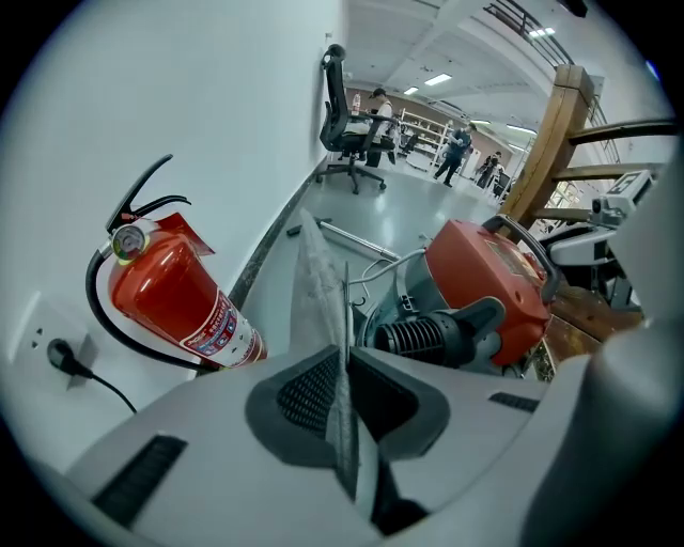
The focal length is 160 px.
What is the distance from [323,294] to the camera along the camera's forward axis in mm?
131

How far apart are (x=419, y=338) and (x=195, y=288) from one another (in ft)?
0.87

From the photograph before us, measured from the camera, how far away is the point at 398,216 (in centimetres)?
114.9

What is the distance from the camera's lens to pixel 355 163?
1.39 meters

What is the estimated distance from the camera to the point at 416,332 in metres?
0.13

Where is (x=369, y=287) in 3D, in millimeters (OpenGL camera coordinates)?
(108, -70, -634)

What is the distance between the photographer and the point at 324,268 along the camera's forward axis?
141 millimetres

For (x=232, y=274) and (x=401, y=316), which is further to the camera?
(x=232, y=274)

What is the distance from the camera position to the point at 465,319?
13.0 centimetres

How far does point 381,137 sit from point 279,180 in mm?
936

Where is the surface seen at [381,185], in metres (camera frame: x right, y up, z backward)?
(0.388, 0.855, -1.478)

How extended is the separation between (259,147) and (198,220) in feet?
1.18

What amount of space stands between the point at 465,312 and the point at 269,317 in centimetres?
52.9

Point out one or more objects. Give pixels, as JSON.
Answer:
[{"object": "red vacuum cleaner", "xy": [498, 283]}, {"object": "white wall", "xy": [213, 96]}, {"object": "red fire extinguisher", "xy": [176, 303]}]

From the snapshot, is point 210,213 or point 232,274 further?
point 232,274

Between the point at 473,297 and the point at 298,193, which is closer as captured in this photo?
the point at 473,297

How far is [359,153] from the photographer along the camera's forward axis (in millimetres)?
1251

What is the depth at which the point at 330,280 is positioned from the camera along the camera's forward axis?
0.14 metres
